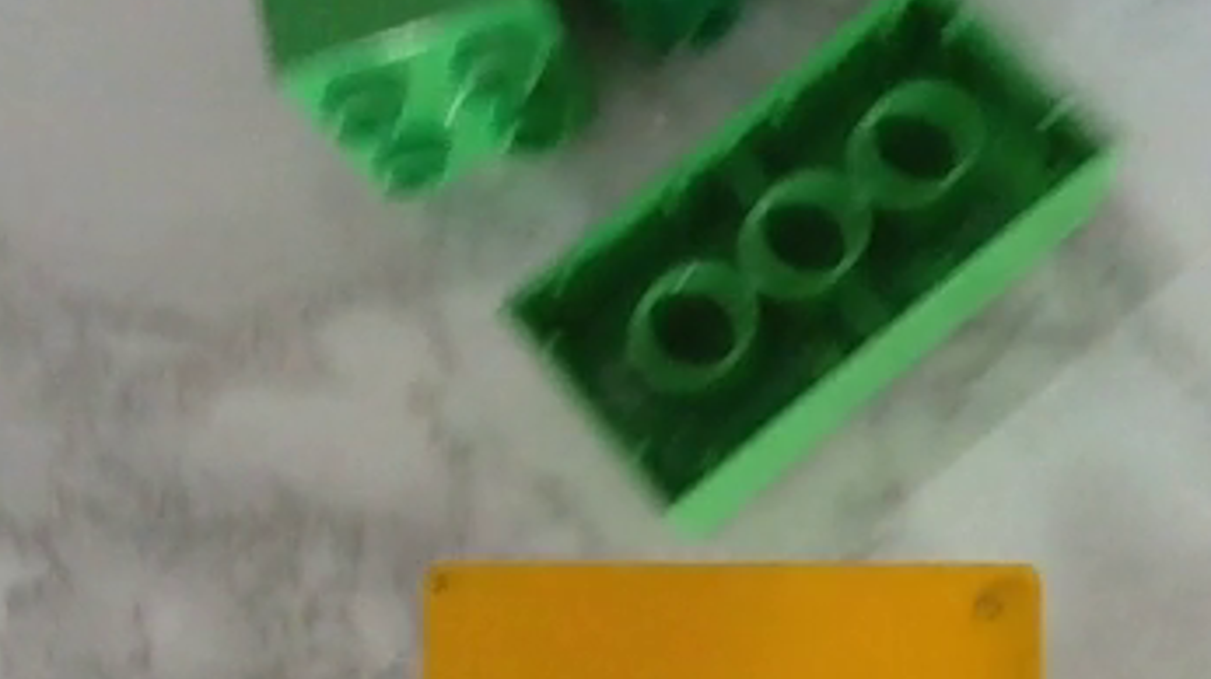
the green lego at [729, 320] depth from viewpoint	15 cm
true width of the green lego at [729, 320]	3 cm
est. length of the green lego at [729, 320]	6 cm
